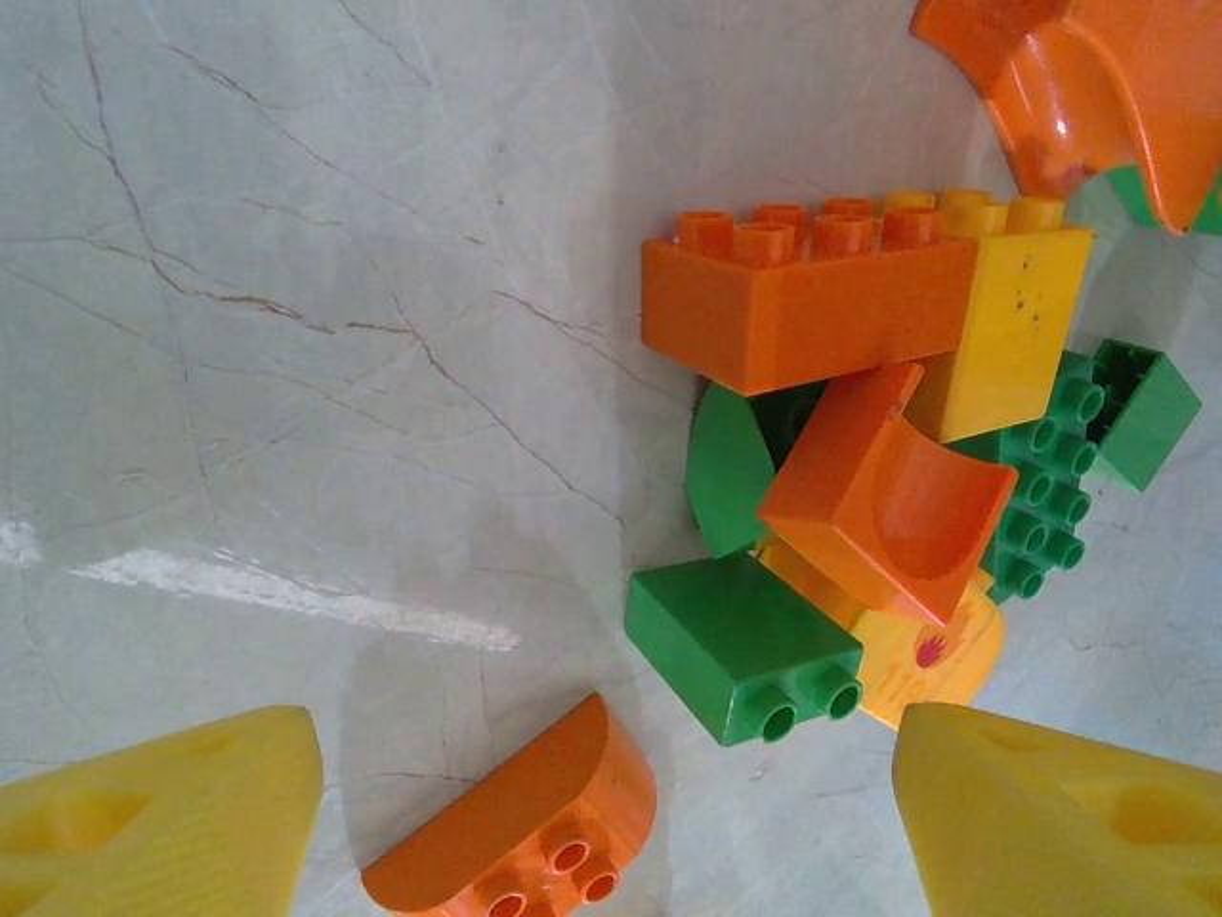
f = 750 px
length (the orange long brick near column 783, row 300) (millimeters)	57
the green brick near column 749, row 654 width estimate (millimeters)	41
spatial distance the orange long brick near column 783, row 300 to the green brick near column 749, row 654 (millimeters)	66
